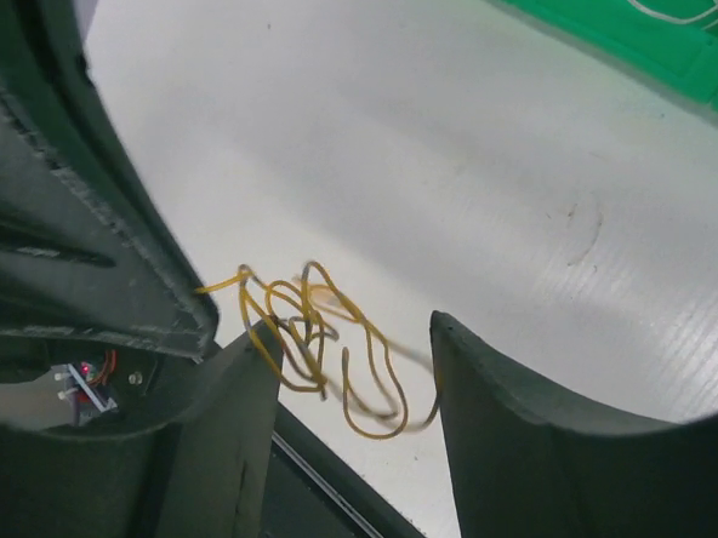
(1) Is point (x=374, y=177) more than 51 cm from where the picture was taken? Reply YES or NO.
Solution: NO.
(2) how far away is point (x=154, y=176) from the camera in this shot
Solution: The depth is 48.9 cm.
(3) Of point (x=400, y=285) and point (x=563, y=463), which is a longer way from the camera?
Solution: The farther one is point (x=400, y=285).
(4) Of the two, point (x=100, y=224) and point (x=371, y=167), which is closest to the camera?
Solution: Point (x=100, y=224), by the look of it.
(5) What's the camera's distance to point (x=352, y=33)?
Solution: Roughly 36.7 cm.
